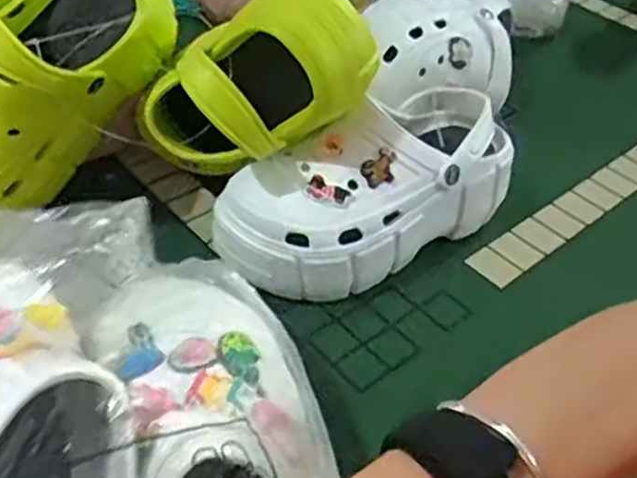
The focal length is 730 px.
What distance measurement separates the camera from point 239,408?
0.35 metres

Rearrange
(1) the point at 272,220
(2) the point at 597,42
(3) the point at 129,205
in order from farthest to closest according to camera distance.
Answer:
(2) the point at 597,42, (1) the point at 272,220, (3) the point at 129,205

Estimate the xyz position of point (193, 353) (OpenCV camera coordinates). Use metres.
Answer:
(-0.062, 0.057, 0.373)

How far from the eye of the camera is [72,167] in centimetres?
59.6

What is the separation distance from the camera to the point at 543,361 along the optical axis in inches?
11.60

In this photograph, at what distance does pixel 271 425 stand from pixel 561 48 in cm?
91.5

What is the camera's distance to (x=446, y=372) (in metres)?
0.51

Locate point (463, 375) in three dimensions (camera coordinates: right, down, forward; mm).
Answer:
(102, 95, 511)

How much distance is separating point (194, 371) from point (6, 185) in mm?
271

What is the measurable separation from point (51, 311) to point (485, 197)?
1.185 ft

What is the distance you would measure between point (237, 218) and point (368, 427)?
16.8cm

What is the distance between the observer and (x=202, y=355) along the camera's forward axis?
0.37 meters

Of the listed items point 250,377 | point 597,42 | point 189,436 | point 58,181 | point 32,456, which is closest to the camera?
point 32,456

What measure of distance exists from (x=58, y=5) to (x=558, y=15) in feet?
2.19

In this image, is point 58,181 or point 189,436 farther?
point 58,181

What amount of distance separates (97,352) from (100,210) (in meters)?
0.10

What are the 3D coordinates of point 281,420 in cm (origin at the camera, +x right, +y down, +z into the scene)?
(-1.7, 8.7, 36.0)

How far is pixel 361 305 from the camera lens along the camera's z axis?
1.821 ft

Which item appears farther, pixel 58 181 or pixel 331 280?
pixel 58 181

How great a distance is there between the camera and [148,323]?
386 millimetres

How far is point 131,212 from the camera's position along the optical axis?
440 mm

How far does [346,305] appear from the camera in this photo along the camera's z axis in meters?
0.55
